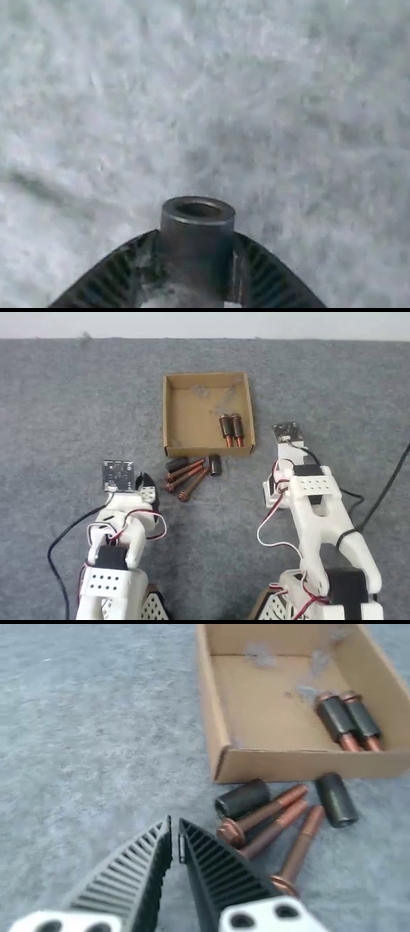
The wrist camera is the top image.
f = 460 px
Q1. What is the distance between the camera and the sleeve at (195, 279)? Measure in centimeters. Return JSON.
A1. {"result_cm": 11.6}

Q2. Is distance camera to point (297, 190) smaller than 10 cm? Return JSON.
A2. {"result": false}

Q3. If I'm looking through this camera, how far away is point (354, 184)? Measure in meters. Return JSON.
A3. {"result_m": 0.138}

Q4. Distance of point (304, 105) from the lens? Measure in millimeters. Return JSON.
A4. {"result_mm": 133}

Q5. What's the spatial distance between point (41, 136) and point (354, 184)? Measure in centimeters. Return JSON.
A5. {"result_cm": 9.5}

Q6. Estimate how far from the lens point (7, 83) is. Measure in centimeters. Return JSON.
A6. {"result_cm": 13.5}

